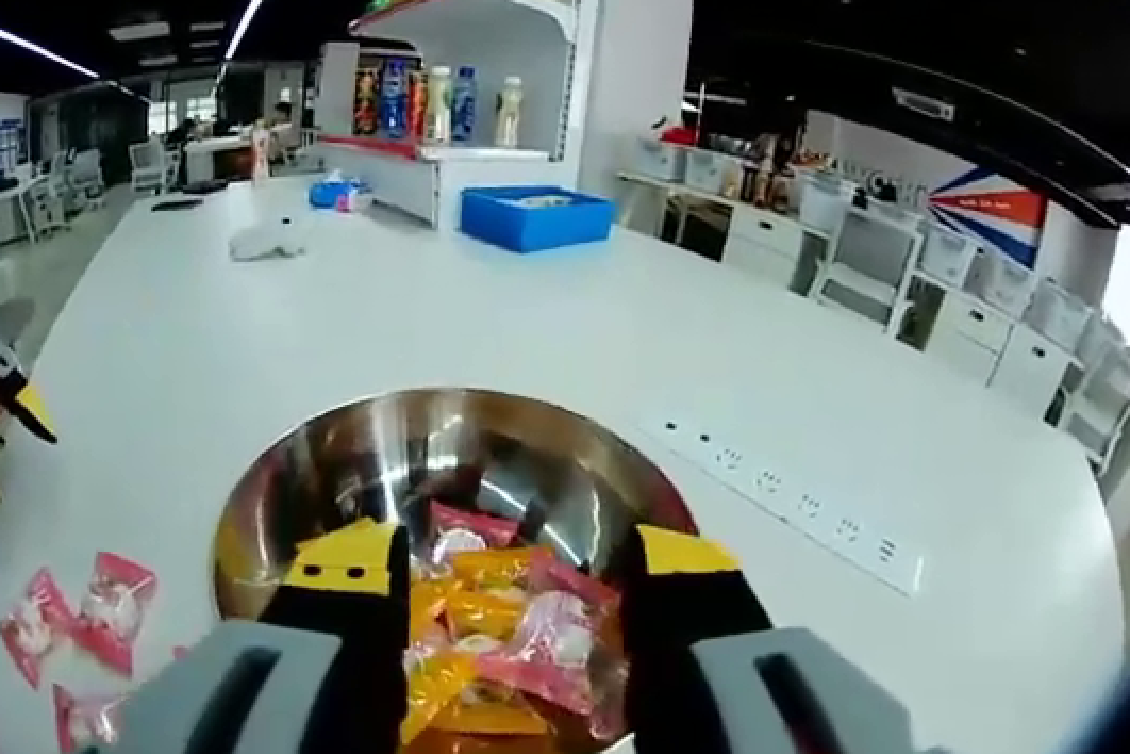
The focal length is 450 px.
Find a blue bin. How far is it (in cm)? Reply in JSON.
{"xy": [526, 228], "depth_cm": 78.4}
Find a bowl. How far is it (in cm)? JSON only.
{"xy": [511, 456], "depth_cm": 23.1}
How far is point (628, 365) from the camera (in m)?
0.469
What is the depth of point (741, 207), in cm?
199.9
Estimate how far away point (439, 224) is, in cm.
88.3
